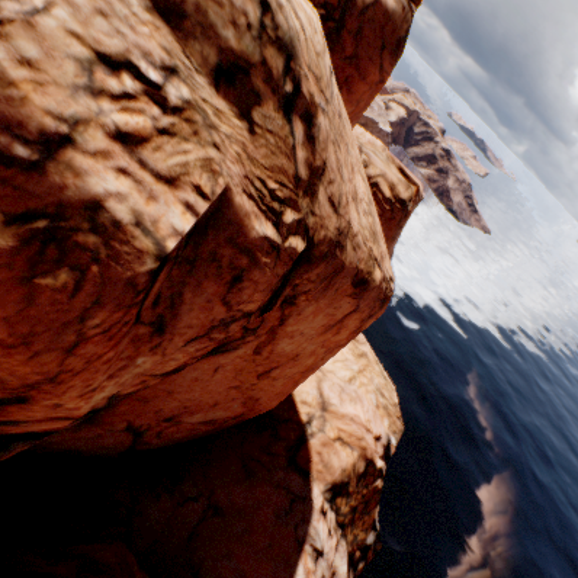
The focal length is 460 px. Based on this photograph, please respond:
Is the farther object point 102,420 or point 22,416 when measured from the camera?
point 102,420

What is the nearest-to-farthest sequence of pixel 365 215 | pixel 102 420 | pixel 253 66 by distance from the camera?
pixel 253 66
pixel 102 420
pixel 365 215

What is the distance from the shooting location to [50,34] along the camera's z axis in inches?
200

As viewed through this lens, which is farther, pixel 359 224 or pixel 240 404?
pixel 240 404

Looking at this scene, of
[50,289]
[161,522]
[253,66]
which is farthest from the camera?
[161,522]

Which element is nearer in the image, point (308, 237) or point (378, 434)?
point (308, 237)

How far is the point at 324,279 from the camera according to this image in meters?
11.4

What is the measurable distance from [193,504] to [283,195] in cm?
1124

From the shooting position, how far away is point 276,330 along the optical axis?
1173 centimetres

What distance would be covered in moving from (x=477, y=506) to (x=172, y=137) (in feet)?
179

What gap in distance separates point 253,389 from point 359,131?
2591 centimetres

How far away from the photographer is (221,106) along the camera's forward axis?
7444 millimetres

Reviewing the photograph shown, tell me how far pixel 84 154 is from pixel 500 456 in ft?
217

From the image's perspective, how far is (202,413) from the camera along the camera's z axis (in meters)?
13.9

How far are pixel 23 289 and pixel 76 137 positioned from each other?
1709 mm

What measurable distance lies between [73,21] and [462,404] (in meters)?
64.8

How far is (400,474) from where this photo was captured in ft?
146

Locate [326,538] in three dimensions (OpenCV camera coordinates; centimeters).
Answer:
(138, 916, 1674)

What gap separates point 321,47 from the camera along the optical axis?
1102 centimetres

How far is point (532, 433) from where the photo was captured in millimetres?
70203

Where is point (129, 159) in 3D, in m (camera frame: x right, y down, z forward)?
(-1.87, -1.53, 5.60)

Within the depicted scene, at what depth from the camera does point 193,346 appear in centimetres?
860

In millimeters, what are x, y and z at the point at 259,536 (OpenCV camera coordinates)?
(-983, 8377, 15454)
